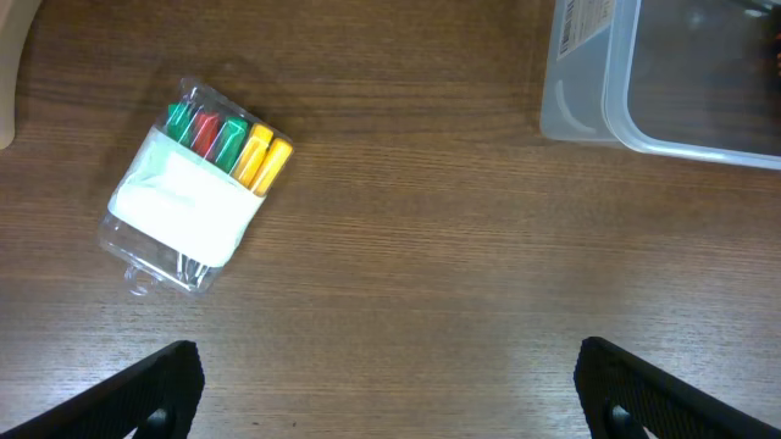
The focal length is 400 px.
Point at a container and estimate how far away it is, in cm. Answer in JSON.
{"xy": [190, 193], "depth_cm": 21.6}
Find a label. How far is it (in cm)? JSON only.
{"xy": [576, 31], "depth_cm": 21.0}
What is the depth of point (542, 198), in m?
0.251
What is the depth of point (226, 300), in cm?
25.4
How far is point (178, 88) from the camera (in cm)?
23.6
